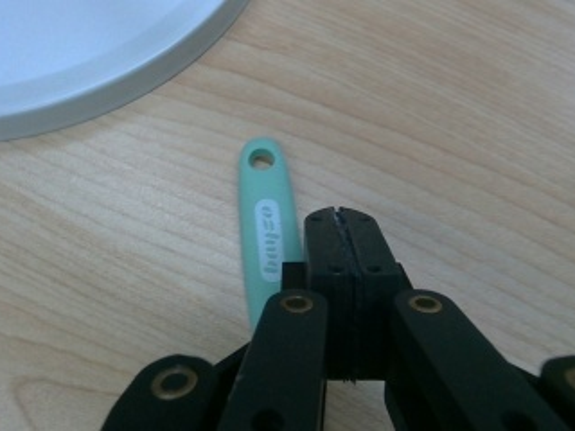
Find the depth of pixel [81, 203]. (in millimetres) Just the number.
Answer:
125
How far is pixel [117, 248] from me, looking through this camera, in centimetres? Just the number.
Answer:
12.1
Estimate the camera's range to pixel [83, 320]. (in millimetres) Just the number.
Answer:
114
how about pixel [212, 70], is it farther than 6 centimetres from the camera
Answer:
Yes
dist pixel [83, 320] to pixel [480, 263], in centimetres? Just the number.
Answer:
12.0
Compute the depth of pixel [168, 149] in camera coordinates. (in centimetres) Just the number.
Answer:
13.1
